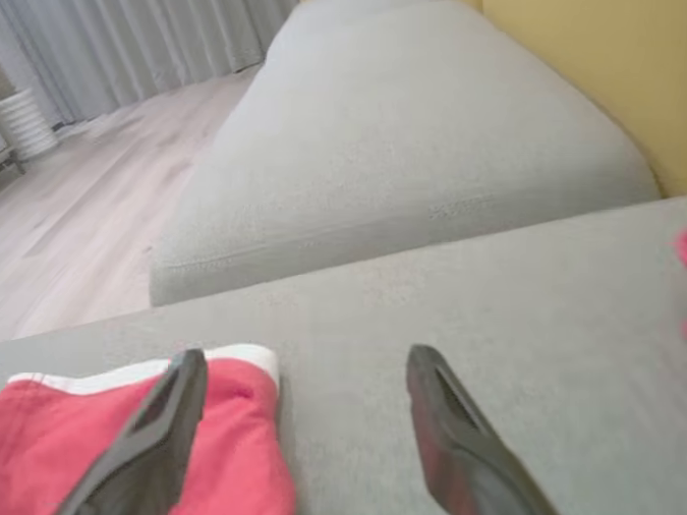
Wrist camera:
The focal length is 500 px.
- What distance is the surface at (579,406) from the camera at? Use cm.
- 22.5 cm
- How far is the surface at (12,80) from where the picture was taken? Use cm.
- 302.5 cm
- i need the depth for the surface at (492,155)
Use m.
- 0.536 m
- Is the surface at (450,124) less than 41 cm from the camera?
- Nope
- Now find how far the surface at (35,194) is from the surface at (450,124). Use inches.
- 89.8 in
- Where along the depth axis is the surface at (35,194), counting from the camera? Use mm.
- 2277 mm
